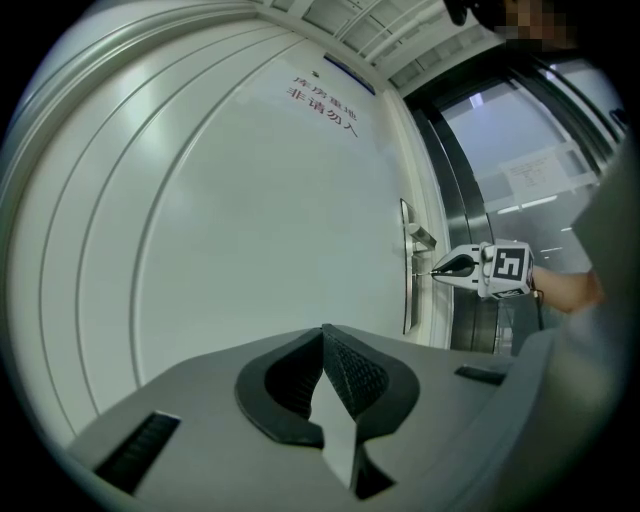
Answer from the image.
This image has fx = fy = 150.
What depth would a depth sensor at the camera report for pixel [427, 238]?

10.3 inches

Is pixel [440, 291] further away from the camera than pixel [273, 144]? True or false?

true

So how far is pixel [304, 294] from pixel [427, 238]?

10.1 inches

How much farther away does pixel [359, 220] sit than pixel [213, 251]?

4.9 inches

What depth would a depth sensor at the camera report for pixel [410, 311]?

12.1 inches

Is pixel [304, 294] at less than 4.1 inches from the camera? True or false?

false

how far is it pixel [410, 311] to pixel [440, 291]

5.2 inches

